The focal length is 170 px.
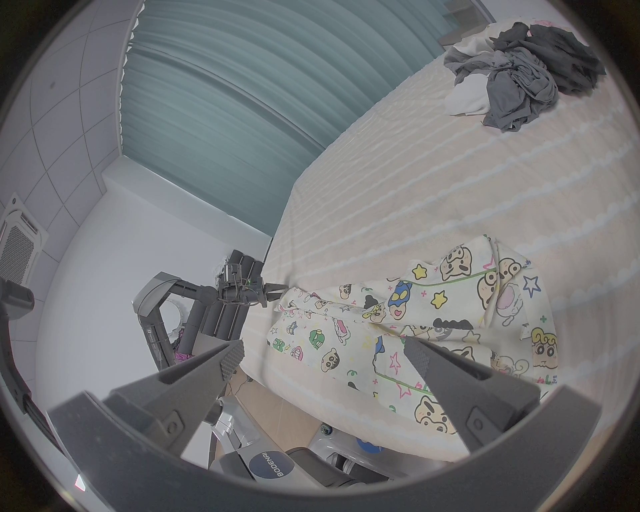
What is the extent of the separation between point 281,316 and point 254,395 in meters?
1.567

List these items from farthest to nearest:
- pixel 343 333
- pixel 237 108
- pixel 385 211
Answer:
pixel 237 108, pixel 385 211, pixel 343 333

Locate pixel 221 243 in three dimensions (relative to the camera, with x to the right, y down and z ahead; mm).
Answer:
(-1398, -182, 2259)

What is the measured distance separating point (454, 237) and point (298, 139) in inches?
63.47

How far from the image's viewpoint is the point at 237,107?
1.135 meters

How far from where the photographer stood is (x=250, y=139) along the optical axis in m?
1.419

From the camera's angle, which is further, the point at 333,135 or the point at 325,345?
the point at 333,135

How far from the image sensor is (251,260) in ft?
7.968

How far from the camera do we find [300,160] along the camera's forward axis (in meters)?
1.574

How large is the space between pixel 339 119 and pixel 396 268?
4.793 ft

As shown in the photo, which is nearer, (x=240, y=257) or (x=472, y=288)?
(x=472, y=288)

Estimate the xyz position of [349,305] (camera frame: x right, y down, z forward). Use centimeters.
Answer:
(6.1, 9.9, 33.8)

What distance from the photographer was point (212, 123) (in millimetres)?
1256

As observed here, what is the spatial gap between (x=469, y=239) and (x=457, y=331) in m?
0.133

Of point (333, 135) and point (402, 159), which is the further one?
point (333, 135)

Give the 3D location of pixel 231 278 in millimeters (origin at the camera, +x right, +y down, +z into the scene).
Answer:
(-273, 69, 499)

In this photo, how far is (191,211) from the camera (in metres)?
2.017

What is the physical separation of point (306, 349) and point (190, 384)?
0.365m

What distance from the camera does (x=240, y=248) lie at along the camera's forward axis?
2371 mm

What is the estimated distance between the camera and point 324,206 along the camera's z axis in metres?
0.703

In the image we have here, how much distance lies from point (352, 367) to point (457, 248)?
0.243 meters

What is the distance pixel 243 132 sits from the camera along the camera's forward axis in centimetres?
135.6

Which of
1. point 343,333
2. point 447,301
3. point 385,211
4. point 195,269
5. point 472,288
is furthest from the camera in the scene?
point 195,269
